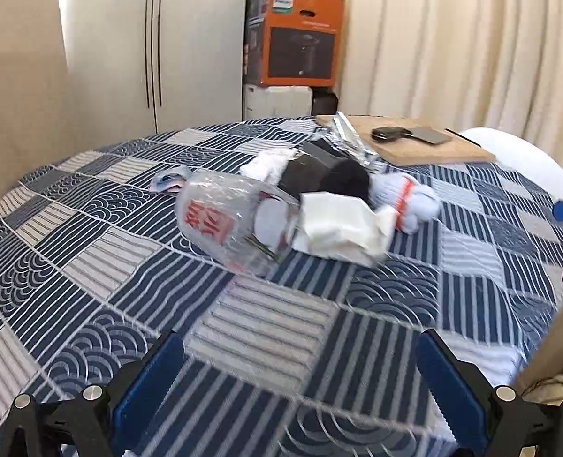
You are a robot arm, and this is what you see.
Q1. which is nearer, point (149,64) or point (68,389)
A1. Point (68,389).

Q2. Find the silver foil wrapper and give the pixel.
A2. (351,139)

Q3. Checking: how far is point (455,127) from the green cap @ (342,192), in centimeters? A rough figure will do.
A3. Not found.

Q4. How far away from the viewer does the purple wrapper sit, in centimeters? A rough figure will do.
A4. Not in frame.

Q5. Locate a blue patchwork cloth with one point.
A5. (252,336)

